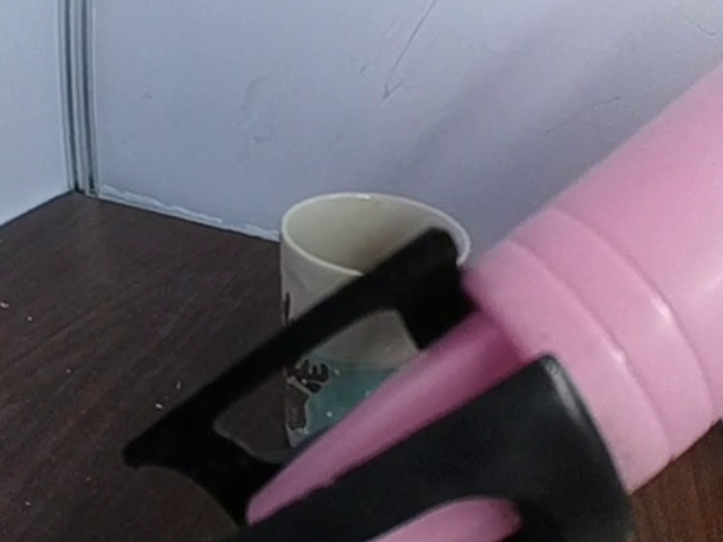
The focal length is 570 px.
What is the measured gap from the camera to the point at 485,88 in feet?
1.636

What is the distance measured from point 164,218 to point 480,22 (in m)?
0.374

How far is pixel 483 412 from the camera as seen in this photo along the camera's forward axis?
2.05 inches

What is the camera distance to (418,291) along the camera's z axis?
0.070 metres

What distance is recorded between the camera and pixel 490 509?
2.20 inches

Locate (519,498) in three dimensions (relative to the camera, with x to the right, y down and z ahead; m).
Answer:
(0.016, 0.023, 0.053)

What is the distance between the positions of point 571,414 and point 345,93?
0.526 m

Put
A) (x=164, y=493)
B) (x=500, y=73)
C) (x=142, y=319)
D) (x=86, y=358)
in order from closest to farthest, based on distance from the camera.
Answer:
(x=164, y=493) → (x=86, y=358) → (x=142, y=319) → (x=500, y=73)

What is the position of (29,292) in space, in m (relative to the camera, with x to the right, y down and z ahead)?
(-0.281, 0.020, 0.426)

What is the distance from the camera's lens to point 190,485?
288 mm

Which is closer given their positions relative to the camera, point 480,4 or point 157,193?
point 480,4

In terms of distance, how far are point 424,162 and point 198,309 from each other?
0.258 m

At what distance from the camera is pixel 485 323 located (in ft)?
0.202

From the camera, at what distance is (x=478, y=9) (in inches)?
18.49

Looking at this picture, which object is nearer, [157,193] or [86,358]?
[86,358]

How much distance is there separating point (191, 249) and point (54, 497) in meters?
0.301

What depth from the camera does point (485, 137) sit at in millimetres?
517
